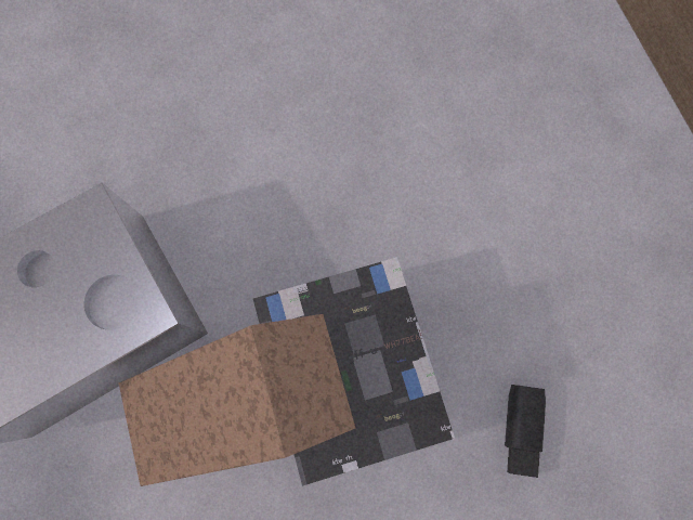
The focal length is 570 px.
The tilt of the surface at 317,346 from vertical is 42°.
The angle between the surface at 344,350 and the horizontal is 0°.
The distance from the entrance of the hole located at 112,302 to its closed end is 0.5 centimetres.
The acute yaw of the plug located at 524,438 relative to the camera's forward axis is 4°.
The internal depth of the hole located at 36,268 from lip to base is 0.7 centimetres.
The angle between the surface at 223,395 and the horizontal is 42°.
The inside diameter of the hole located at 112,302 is 2.6 centimetres.
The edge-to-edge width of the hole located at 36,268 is 1.8 centimetres.
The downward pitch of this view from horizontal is 78°.
